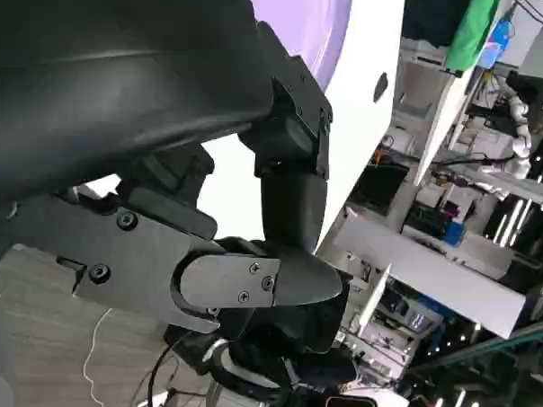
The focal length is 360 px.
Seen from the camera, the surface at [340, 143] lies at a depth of 61.9 cm.
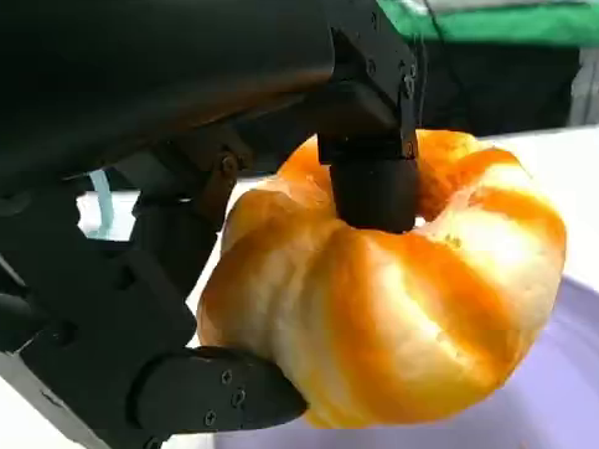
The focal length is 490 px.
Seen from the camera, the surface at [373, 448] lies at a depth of 20.7 cm.
